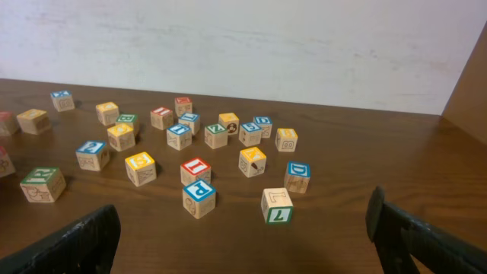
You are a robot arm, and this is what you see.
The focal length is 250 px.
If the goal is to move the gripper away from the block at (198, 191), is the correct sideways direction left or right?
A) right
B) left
A)
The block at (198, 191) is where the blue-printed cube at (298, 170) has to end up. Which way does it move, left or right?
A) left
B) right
A)
